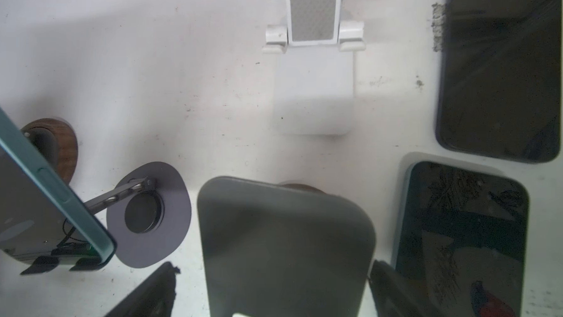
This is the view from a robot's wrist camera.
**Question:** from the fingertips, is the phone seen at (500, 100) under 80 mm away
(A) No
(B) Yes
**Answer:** A

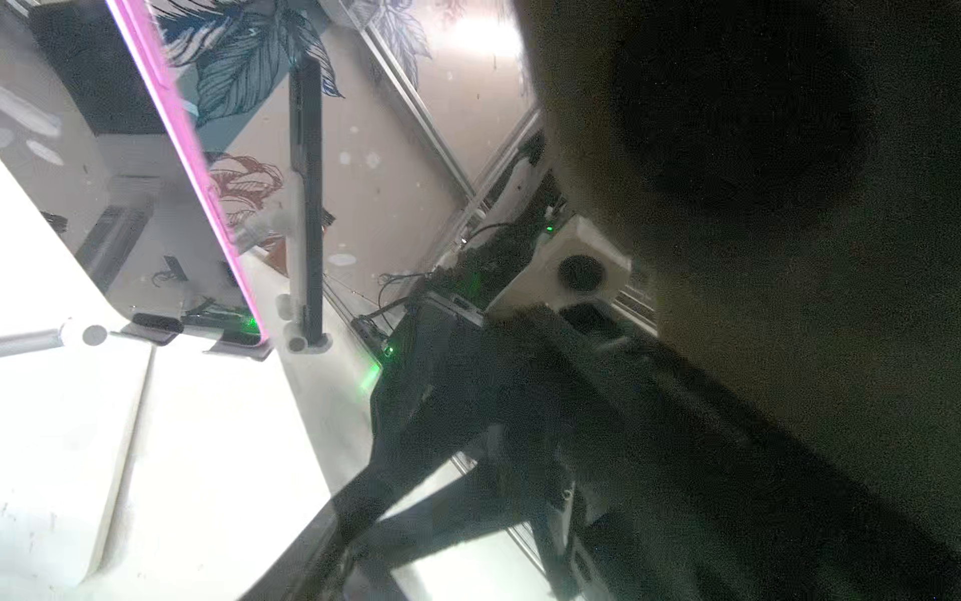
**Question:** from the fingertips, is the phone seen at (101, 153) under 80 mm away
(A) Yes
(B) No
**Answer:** B

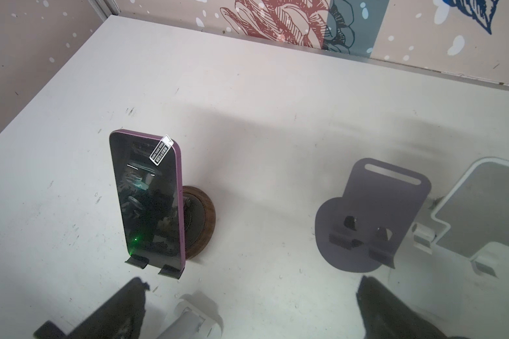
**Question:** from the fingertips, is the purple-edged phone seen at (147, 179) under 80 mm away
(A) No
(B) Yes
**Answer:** A

